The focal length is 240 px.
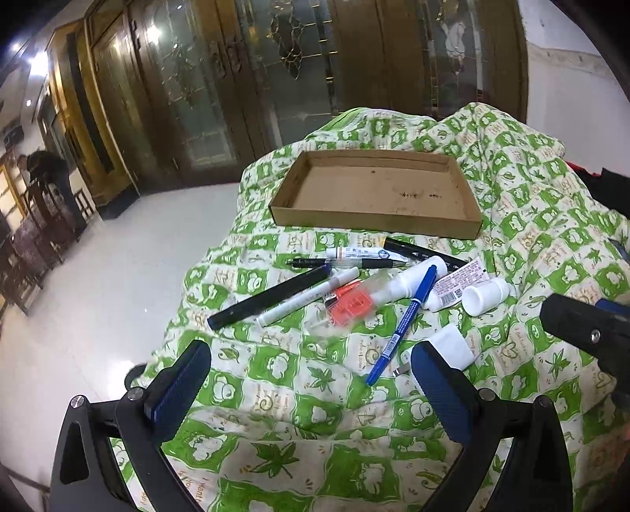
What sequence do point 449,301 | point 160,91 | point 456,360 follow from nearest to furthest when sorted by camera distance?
point 456,360 → point 449,301 → point 160,91

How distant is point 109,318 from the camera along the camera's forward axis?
1016mm

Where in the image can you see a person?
[51,177]

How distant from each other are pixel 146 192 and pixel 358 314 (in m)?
2.765

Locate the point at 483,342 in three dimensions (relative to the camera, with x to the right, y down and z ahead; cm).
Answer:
(17.7, 7.4, 19.5)

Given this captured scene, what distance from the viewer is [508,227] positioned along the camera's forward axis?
252 mm

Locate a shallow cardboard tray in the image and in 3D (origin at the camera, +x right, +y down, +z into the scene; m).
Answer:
[394,221], at (0.109, -0.065, 0.299)

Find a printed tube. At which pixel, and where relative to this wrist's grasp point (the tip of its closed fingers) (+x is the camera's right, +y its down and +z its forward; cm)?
(453, 286), offset (16.1, -1.8, 10.9)

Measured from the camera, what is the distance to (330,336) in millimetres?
229

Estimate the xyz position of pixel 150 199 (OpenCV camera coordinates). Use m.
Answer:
(-1.633, -0.726, 1.980)

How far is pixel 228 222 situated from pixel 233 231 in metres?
1.046

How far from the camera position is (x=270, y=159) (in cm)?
49.9

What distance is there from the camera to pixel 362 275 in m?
0.283

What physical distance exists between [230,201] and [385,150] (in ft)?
4.374

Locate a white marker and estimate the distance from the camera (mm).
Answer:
(307,297), 256 mm

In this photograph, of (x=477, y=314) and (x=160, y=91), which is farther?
(x=160, y=91)

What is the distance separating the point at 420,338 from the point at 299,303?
0.426 ft

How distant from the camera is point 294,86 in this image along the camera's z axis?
1.057m

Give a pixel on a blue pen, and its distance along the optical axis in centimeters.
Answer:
(402, 327), 21.1 centimeters

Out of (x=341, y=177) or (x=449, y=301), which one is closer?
(x=449, y=301)

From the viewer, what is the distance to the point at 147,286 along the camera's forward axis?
1121 mm

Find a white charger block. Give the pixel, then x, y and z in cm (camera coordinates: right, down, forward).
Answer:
(453, 347), at (12.8, 6.9, 18.3)

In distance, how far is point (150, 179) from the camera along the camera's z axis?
1.934 meters
